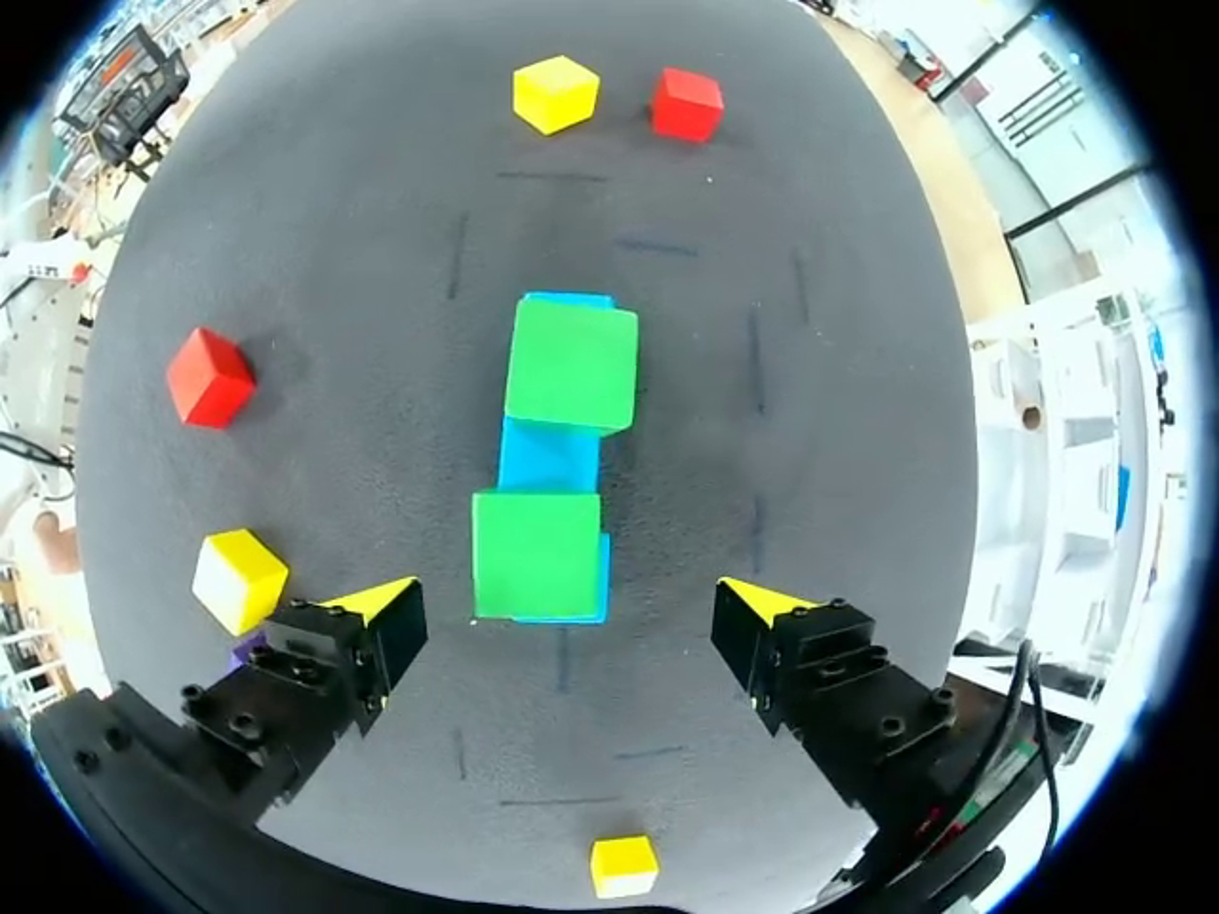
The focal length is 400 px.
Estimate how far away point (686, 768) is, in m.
0.144
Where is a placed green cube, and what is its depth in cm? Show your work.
Location: (574, 360)
Endpoints: (512, 358), (634, 374)
Apparent size = √((634 - 512)² + (374 - 358)²) = 123 px
True size ≈ 2.9 cm
Distance = focal length × true size / apparent size = 400 × 2.9 / 123 = 9.4 cm
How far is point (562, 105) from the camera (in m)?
0.142
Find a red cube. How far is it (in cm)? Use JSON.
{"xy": [688, 105], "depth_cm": 14.4}
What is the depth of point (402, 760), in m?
0.130
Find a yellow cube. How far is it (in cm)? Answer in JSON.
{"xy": [553, 113], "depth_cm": 14.4}
